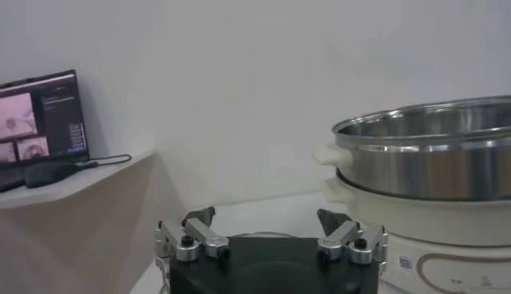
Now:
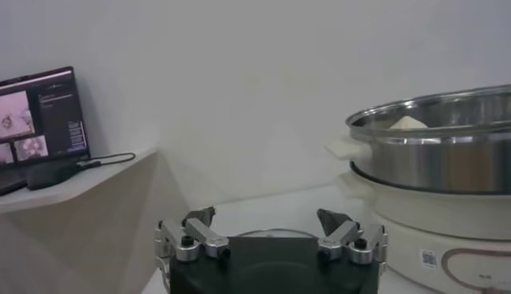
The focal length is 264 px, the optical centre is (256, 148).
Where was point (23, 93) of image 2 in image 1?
[27, 94]
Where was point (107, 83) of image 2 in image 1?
[108, 87]
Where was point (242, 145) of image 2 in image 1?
[237, 149]
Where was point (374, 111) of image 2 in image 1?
[360, 120]
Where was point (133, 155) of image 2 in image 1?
[130, 157]
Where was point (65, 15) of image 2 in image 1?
[70, 21]
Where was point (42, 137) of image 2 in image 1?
[44, 137]
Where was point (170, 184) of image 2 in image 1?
[166, 186]
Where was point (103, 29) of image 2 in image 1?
[105, 35]
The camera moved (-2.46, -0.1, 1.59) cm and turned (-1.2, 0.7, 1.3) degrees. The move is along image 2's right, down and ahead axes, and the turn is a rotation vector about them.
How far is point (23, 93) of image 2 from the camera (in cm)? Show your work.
In image 1: (27, 94)
Lens distortion: small
Corrected for the turn = (27, 94) rotated by (1.2, -0.7, -1.3) degrees = (19, 93)
Shift in x = 19 − 23 = -4 px, too small to triangulate
Depth ≈ 71.3 cm
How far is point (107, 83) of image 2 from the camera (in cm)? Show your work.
In image 1: (108, 87)
Lens distortion: small
Corrected for the turn = (108, 87) rotated by (1.2, -0.7, -1.3) degrees = (102, 84)
Shift in x = 102 − 107 = -5 px, too small to triangulate
Depth ≈ 71.4 cm
